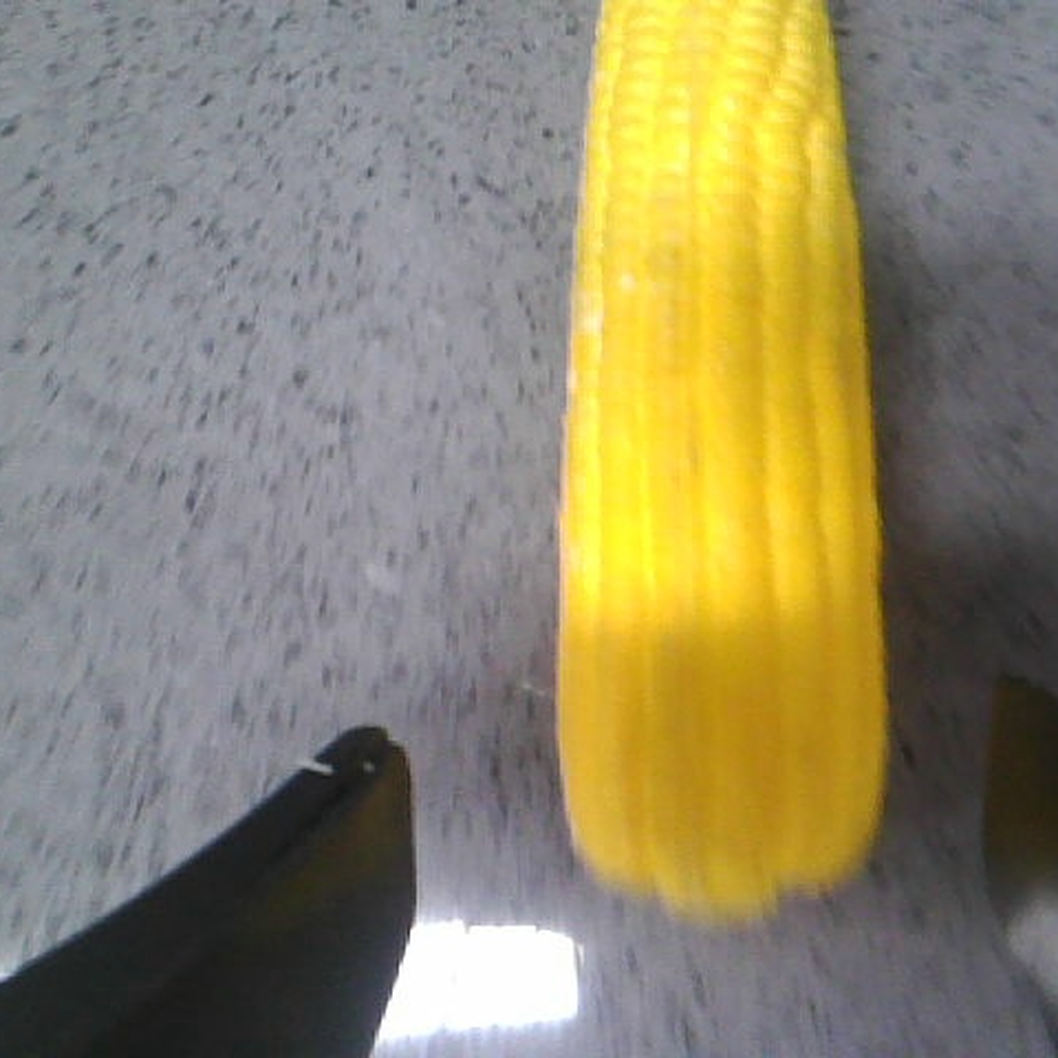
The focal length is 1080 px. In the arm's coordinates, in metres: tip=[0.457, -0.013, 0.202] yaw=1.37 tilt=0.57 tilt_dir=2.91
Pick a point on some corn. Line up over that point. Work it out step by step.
Corn: at (724, 699)
Spot straight below the gripper: (707, 785)
Offset right in the picture ≈ 0.003 m
Offset up in the picture ≈ 0.012 m
Picture right, in the arm's axes = (cos(yaw), sin(yaw)) = (cos(1.37), sin(1.37)) = (0.199, 0.980)
Picture up, in the arm's axes = (-sin(yaw), cos(yaw)) = (-0.980, 0.199)
Move = offset right × picture right + offset up × picture up = 0.003 × (0.199, 0.980) + 0.012 × (-0.980, 0.199) = (-0.011, 0.005) m
Goal = tip + move = (0.457, -0.013) + (-0.011, 0.005) = (0.446, -0.008) m
Length of the move = √((-0.011)² + 0.005²) = 0.012 m
Lined up before moving (within 0.02 m)? 0.012 < 0.02, so yes
